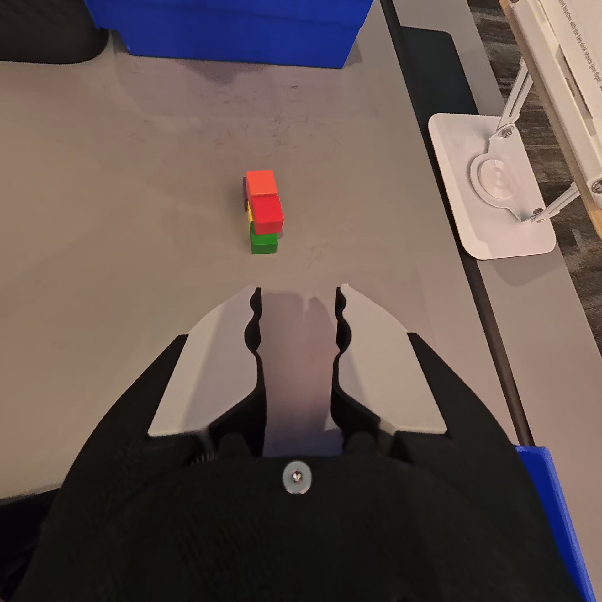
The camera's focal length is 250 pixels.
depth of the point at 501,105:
40.7 cm
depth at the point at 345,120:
33.5 cm
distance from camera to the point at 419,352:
8.6 cm
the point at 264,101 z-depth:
31.3 cm
